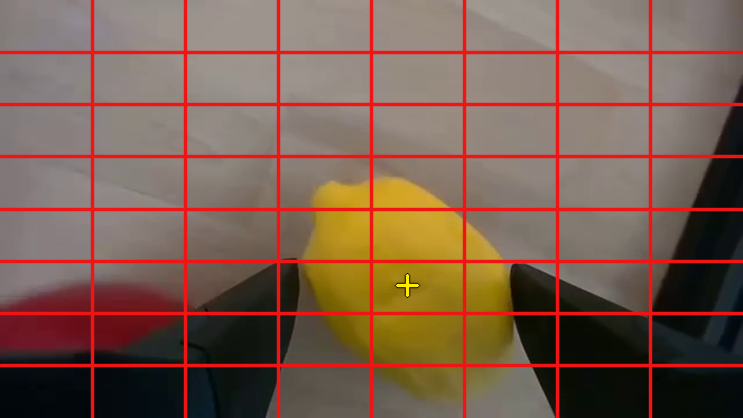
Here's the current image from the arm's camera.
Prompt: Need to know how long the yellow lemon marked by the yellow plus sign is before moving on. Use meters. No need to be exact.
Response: 0.07

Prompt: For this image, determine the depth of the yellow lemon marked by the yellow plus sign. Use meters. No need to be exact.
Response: 0.10

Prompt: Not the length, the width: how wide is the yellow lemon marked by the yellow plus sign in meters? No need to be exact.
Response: 0.05

